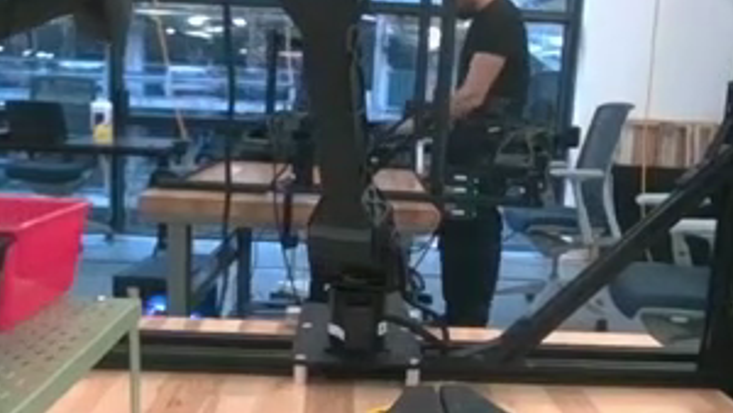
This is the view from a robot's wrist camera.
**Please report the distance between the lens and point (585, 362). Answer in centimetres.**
79.4 cm.

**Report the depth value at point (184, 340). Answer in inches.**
32.3 in.

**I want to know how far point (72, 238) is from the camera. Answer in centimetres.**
48.5 cm.

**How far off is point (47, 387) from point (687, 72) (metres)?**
4.050 m.

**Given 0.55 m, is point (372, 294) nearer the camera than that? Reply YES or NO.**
NO.

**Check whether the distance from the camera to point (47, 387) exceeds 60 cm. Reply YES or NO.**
NO.

